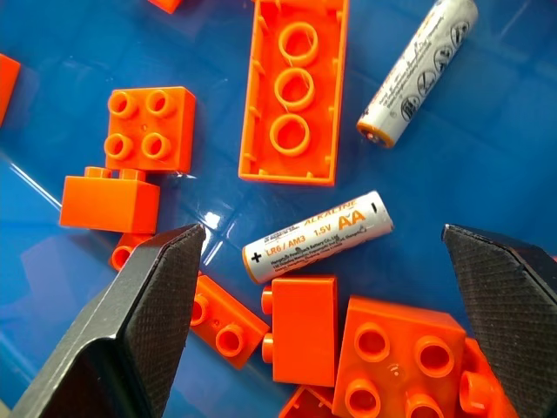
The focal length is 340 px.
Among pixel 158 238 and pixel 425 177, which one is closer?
pixel 158 238

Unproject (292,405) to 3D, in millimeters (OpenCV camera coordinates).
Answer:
(6, 66, 115)

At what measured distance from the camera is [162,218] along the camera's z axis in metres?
0.143

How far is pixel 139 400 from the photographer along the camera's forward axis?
2.47 inches

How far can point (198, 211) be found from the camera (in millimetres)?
140

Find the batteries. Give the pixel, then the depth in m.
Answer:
[316,235], 0.114 m

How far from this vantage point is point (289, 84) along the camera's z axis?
11.8 centimetres

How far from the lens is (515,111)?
11.4 centimetres

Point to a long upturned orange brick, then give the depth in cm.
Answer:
[291, 92], 11.9 cm

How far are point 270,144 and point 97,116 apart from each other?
8.8 centimetres

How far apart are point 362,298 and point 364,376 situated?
2.6 cm

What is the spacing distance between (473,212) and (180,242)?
95 millimetres

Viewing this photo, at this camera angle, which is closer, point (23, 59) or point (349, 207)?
point (349, 207)

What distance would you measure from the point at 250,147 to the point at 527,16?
10.3 cm

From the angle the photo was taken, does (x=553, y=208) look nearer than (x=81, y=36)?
Yes

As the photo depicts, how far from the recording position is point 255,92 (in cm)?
12.0

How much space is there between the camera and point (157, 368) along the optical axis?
6.8 centimetres

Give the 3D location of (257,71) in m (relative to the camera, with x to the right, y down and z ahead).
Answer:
(-0.006, -0.048, 0.120)

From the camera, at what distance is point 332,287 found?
4.35 inches
